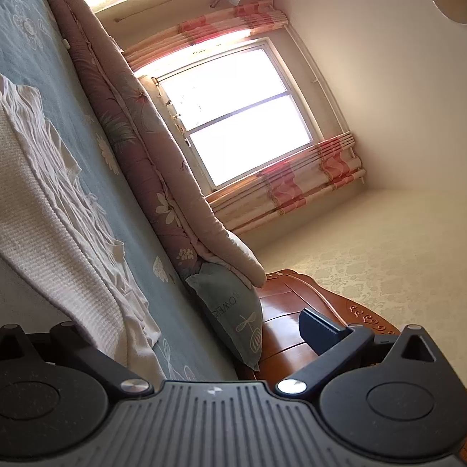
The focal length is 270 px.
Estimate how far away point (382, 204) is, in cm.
219.3
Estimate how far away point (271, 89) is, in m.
2.556
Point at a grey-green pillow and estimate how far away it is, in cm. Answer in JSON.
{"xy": [234, 307], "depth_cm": 92.1}
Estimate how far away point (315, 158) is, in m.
2.553
